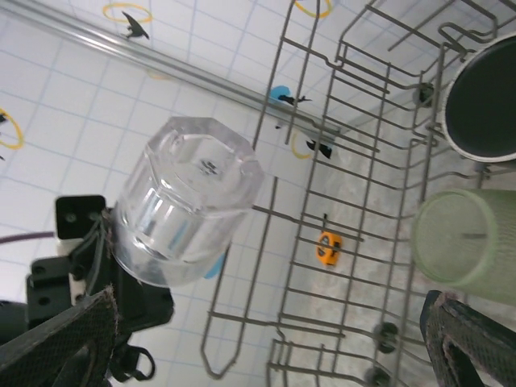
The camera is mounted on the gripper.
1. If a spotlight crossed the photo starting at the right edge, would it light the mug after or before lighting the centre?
Before.
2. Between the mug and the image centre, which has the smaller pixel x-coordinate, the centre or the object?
The centre.
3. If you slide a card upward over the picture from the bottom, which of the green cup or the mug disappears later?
The mug.
